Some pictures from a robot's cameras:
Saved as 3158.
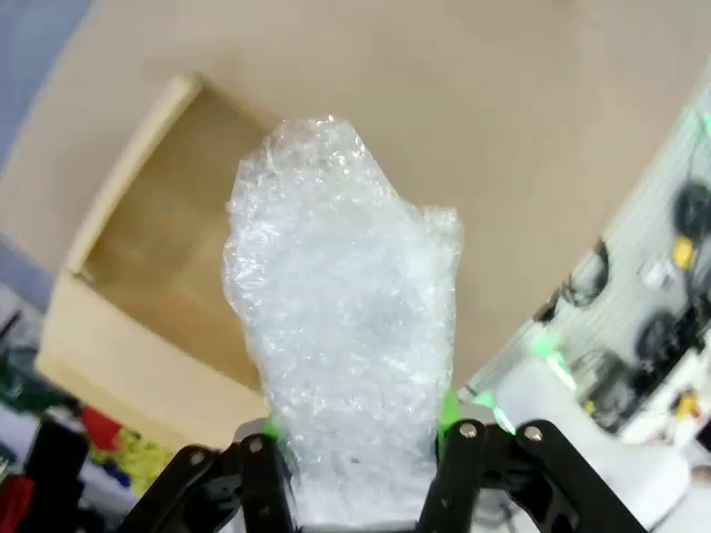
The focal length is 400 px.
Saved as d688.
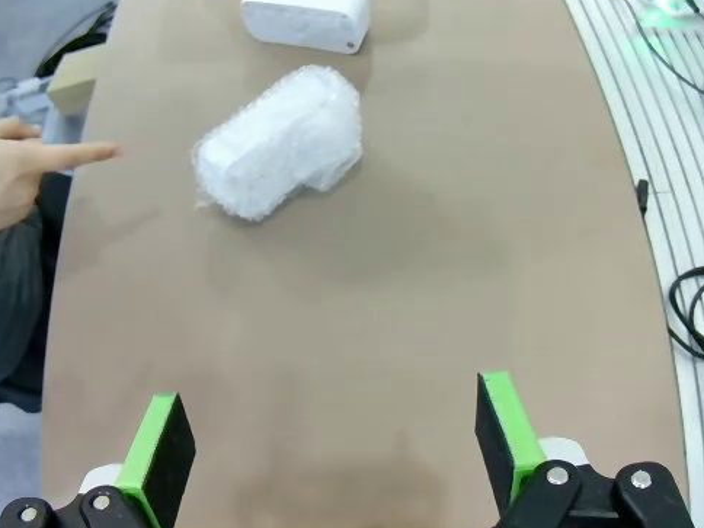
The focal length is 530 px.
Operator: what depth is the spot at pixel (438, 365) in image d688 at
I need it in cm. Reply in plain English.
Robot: It's roughly 43.9 cm from the lens.
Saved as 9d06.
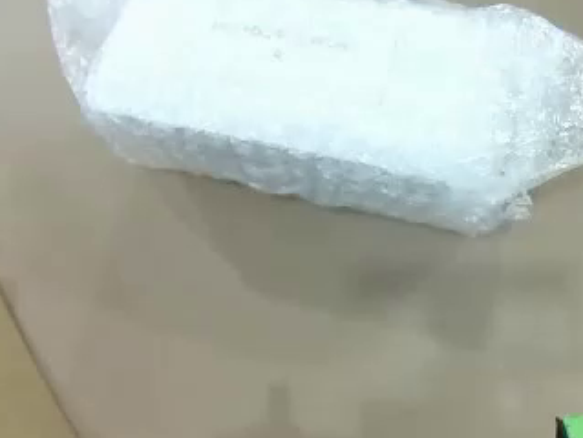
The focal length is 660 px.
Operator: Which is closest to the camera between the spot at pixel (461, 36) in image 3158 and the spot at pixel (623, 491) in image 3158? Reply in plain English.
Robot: Should be the spot at pixel (461, 36) in image 3158.
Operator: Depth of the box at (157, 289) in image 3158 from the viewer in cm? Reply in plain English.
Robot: Maybe 35.6 cm.
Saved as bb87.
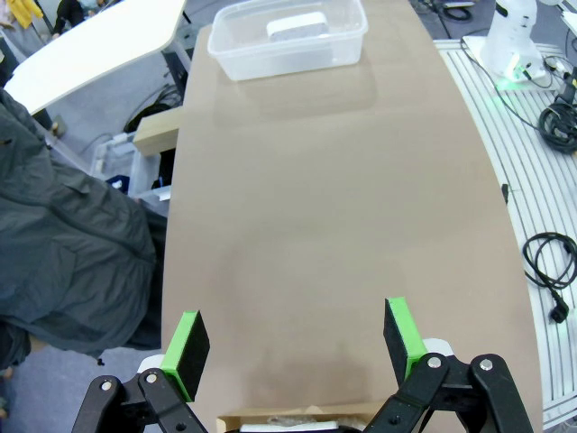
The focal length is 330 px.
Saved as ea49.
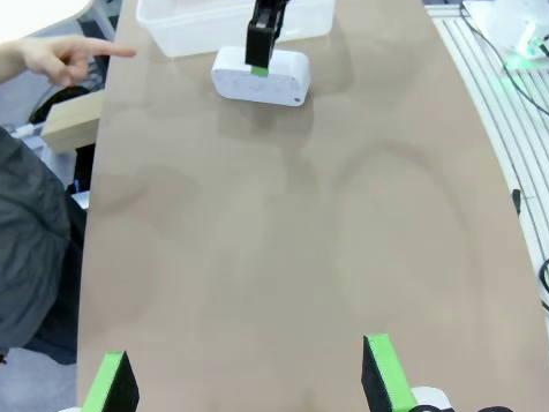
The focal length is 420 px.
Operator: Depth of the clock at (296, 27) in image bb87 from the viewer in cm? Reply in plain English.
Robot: Roughly 62.6 cm from the viewpoint.
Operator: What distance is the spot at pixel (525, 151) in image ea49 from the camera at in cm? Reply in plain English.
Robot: About 69.8 cm from the camera.
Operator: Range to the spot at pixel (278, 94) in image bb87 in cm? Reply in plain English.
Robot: Looks like 64.7 cm.
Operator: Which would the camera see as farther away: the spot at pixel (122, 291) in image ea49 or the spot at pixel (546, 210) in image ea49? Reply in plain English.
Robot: Farther: the spot at pixel (546, 210) in image ea49
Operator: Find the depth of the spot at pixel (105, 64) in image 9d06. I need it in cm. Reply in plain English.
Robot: Maybe 20.4 cm.
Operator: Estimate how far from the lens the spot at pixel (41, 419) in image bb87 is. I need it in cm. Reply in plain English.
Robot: That's 133.9 cm.
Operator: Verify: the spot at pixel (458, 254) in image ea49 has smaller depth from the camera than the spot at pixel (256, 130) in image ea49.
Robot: Yes
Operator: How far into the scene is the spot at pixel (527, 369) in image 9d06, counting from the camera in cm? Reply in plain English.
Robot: Roughly 22.8 cm from the viewpoint.
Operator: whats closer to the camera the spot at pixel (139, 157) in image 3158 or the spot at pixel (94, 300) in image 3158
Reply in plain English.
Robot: The spot at pixel (139, 157) in image 3158 sits closer.
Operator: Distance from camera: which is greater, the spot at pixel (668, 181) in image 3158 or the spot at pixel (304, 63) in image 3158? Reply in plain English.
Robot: The spot at pixel (668, 181) in image 3158, it's more distant.
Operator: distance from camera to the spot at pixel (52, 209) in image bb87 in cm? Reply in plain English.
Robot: About 44.2 cm.
